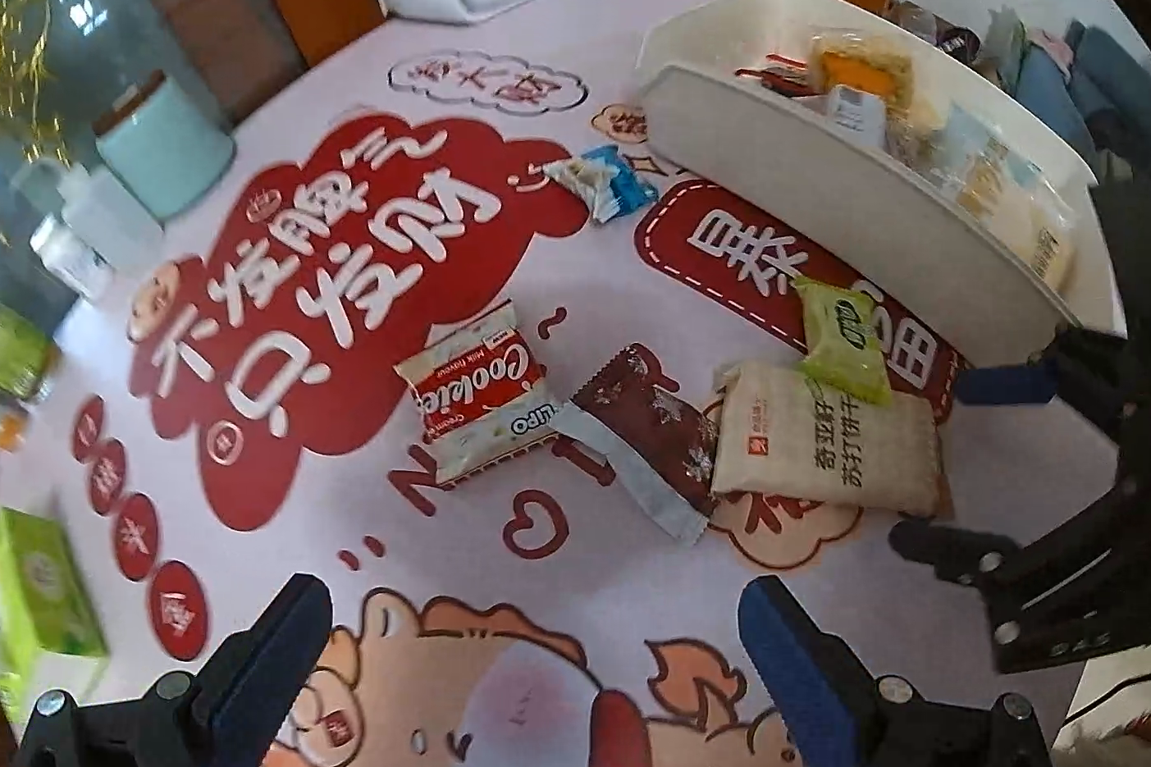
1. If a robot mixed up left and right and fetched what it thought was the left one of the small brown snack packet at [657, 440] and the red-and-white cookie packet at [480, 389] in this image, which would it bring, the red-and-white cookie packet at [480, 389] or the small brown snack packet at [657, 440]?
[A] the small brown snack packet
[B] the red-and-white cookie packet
[A]
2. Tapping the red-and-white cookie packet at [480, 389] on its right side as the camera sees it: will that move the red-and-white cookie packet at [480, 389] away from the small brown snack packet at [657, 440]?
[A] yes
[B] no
[A]
